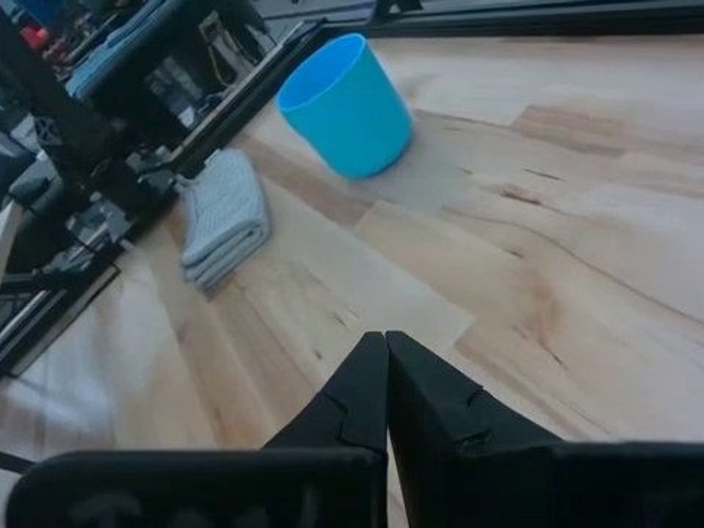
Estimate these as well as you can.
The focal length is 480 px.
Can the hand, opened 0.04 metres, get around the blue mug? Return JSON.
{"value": false}
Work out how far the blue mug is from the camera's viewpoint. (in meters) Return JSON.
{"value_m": 0.353}
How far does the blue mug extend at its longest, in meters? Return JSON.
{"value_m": 0.118}
